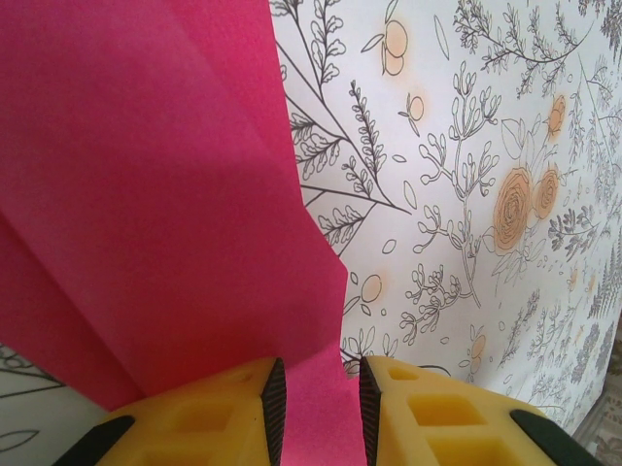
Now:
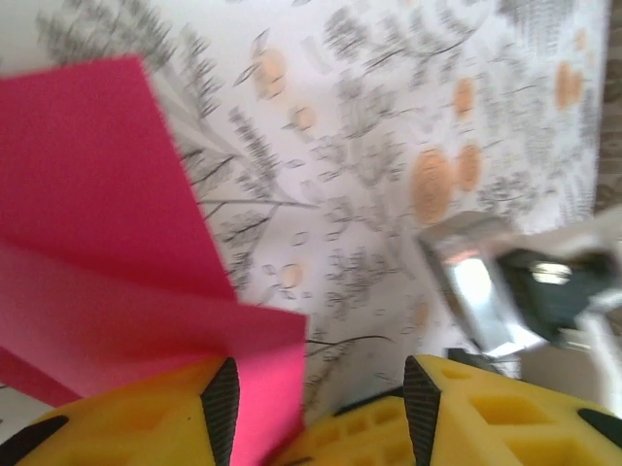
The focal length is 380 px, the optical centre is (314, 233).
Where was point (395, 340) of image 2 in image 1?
[452, 372]
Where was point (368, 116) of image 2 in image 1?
[474, 118]
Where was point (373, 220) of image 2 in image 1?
[457, 237]
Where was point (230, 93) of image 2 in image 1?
[352, 62]
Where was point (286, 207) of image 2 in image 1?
[382, 208]
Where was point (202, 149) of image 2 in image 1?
[314, 123]
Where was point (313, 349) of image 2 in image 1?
hidden
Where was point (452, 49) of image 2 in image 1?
[557, 60]
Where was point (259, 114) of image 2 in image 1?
[377, 93]
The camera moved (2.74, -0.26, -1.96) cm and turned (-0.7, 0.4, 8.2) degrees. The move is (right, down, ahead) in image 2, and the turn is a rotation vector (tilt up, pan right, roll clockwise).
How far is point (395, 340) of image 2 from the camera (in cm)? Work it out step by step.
Match in image 1: (452, 372)
Lens distortion: small
Corrected for the turn = (452, 372) rotated by (0.7, -0.4, -8.2) degrees = (466, 346)
Shift in x = 466 - 395 = 71 px
Pixels from centre = 466 - 314 = 152 px
Depth = (focal length * move right - pixels from centre * move ahead) / shift = (380 * 2.74 - 152 * (-1.96)) / 71 = (1041.2 - (-297.92)) / 71 = 1339.12 / 71 = 18.9 cm
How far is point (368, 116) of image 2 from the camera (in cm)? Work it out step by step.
Match in image 1: (474, 118)
Lens distortion: small
Corrected for the turn = (474, 118) rotated by (0.7, -0.4, -8.2) degrees = (453, 92)
Shift in x = 453 - 368 = 85 px
Pixels from centre = 453 - 314 = 139 px
Depth = (focal length * move right - pixels from centre * move ahead) / shift = (380 * 2.74 - 139 * (-1.96)) / 85 = (1041.2 - (-272.44)) / 85 = 1313.64 / 85 = 15.5 cm
